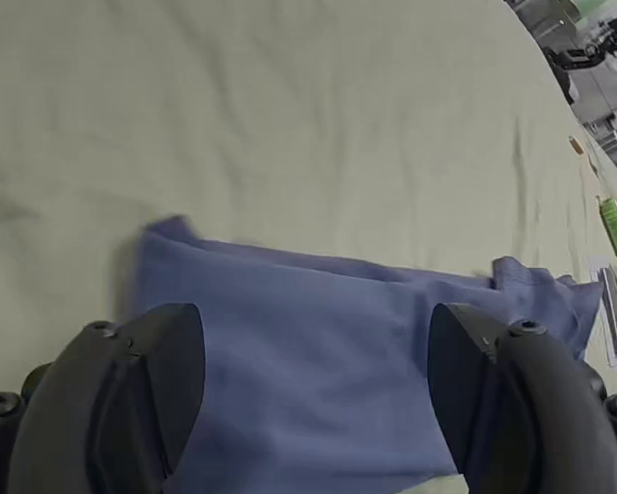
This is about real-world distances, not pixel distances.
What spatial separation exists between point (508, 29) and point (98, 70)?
1.025 metres

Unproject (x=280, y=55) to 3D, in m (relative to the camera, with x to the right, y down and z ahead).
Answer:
(-0.020, -0.131, 0.259)

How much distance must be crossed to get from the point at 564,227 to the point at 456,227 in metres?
0.349

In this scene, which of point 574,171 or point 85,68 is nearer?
point 85,68

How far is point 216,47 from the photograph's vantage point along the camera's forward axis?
0.734 feet

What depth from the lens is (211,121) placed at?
0.686ft

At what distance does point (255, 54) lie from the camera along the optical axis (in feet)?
0.799

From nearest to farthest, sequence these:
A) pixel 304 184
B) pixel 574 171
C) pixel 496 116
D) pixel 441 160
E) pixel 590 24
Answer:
pixel 304 184, pixel 441 160, pixel 496 116, pixel 574 171, pixel 590 24

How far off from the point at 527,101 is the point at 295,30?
59.6 cm

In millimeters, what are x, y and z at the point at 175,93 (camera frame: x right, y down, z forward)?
(-72, -78, 198)

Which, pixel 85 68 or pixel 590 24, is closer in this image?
pixel 85 68

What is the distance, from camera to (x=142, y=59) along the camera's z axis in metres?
0.188

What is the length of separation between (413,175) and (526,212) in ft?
0.787

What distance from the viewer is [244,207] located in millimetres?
212

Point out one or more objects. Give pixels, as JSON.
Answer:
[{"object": "shirt", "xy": [300, 341]}]

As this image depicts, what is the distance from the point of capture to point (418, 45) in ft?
1.386

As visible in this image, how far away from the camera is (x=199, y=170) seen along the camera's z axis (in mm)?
198

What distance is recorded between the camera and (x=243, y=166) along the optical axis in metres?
0.217
